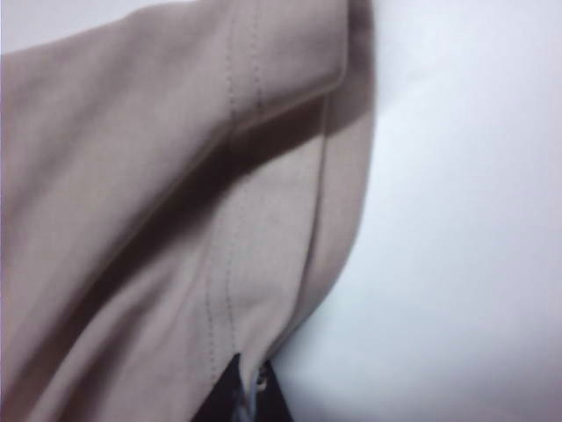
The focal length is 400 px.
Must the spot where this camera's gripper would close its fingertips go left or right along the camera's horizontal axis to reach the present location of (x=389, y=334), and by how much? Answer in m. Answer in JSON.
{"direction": "right", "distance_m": 0.035}

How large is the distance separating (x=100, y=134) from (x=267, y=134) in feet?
0.194

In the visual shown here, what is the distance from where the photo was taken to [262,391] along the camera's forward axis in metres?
0.083

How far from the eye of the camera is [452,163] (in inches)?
3.81

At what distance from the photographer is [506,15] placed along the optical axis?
95 millimetres

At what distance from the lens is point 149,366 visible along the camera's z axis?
119 millimetres

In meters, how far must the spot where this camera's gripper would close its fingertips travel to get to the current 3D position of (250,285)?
0.020

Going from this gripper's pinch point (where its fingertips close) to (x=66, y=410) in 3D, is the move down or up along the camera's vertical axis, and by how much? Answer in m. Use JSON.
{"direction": "down", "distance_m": 0.026}

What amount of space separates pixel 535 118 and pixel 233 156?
2.93 inches

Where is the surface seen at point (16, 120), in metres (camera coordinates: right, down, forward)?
(-0.092, -0.031, 0.137)

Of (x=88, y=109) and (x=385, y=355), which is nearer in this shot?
(x=385, y=355)

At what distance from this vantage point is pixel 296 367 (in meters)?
0.107

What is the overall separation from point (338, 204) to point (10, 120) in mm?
116

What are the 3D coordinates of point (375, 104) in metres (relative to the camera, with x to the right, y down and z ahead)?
(0.024, -0.028, 0.105)

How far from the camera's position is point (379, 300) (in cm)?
10.0

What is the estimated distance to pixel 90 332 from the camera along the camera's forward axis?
123 millimetres

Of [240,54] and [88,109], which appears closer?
[240,54]

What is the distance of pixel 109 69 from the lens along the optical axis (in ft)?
0.416

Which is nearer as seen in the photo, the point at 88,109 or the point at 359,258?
the point at 359,258

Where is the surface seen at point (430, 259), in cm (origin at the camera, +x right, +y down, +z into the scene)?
(3.5, 1.2, 9.7)

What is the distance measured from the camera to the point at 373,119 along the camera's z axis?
0.106m

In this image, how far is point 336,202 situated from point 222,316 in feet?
0.143

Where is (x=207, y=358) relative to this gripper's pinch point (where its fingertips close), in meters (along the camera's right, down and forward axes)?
(-0.013, 0.004, 0.015)

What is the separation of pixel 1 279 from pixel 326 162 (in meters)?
0.122

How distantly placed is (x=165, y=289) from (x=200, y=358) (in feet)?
0.074
